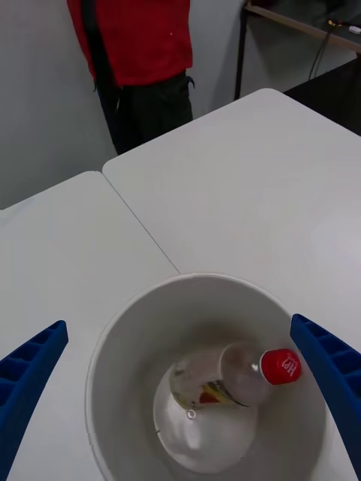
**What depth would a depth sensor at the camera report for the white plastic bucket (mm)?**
360 mm

